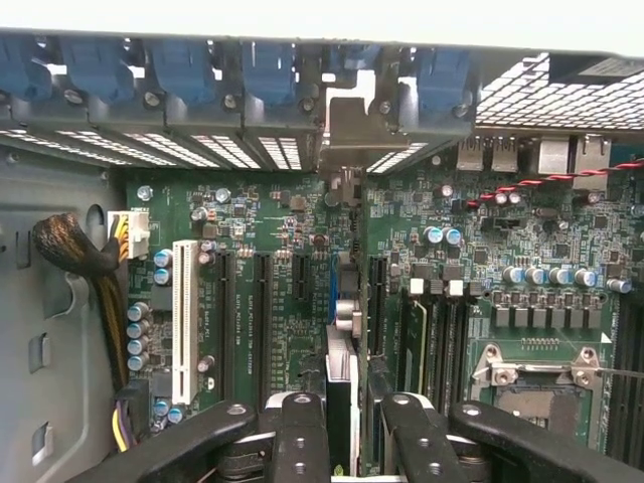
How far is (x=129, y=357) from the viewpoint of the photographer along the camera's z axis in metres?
0.216

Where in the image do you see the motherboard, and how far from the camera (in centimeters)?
(273, 261), 21.5 centimeters

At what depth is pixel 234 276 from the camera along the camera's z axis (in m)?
0.215

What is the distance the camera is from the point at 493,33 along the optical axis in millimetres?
63

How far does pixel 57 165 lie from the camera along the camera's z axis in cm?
16.5

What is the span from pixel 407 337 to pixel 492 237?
0.073 m

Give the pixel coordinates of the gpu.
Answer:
(340, 378)

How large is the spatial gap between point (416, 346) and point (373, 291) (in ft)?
0.116

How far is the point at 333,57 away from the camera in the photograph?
9.9 centimetres

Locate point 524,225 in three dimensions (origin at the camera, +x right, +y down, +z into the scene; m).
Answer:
(0.112, -0.011, 0.217)

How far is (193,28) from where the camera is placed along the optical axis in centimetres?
6.2

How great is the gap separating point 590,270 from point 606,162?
64mm

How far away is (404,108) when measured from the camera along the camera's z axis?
10.5 centimetres

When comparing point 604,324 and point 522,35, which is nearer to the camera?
point 522,35

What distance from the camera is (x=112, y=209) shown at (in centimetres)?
21.0

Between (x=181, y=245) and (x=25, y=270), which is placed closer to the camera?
(x=25, y=270)

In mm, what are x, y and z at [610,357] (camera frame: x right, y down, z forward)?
(166, 64, 224)

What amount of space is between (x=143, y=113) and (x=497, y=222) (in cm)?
17.4

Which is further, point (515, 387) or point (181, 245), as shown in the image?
point (515, 387)
